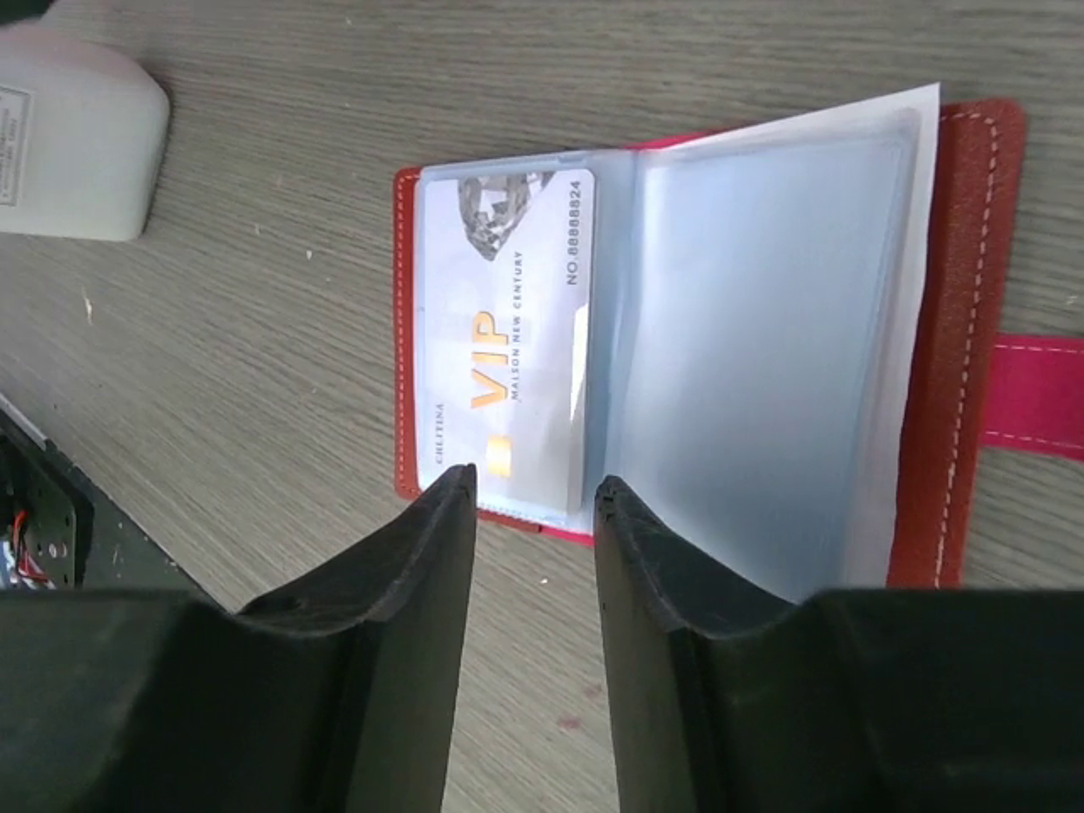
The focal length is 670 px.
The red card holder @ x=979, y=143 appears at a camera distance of 4.7 inches.
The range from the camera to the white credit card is 6.7 inches.
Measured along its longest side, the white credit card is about 3.5 inches.
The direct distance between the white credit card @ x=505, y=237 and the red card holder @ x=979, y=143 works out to 4.1 inches.
